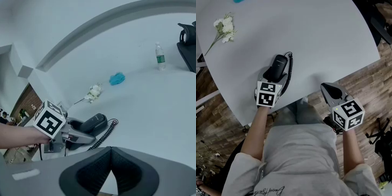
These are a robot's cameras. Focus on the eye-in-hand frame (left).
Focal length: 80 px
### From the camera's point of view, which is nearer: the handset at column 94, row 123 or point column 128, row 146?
point column 128, row 146

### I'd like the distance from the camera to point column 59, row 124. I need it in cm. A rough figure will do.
20 centimetres

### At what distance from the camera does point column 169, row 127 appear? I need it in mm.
164 millimetres

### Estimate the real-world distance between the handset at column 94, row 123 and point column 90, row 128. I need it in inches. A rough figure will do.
1 inch

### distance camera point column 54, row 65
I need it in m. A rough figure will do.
1.30 metres

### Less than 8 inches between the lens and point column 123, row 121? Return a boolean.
false

